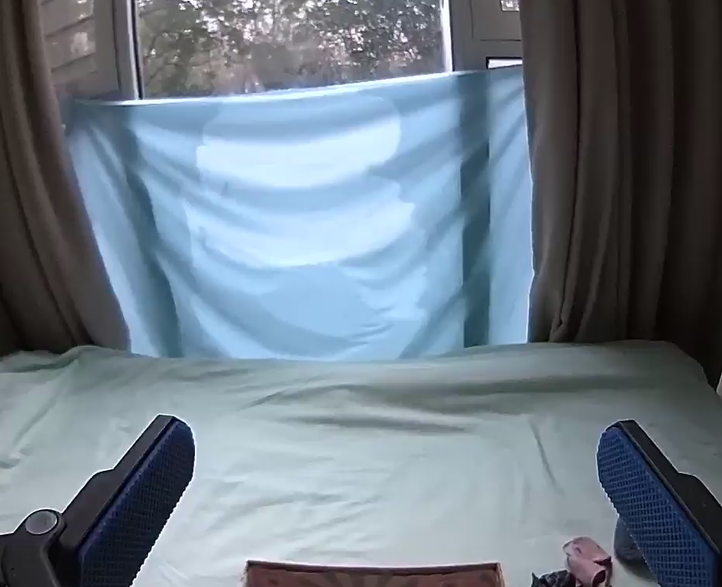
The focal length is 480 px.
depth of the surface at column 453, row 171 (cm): 110.2
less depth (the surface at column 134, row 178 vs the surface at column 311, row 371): surface at column 311, row 371
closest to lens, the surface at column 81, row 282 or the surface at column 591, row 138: surface at column 591, row 138
